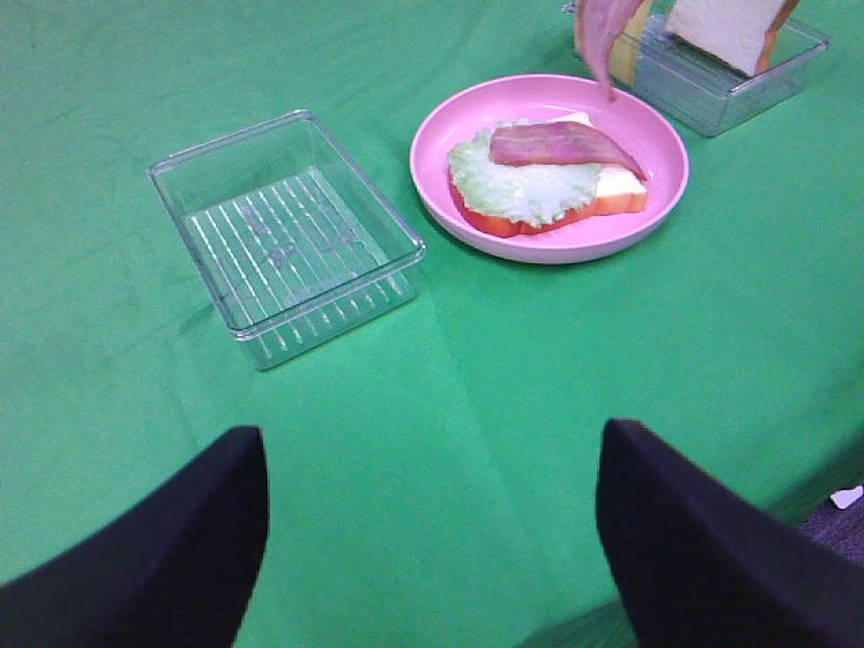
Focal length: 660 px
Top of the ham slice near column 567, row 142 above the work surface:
1.4 in
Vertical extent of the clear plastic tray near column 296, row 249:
2.0 in
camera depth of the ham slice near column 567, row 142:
20.4 in
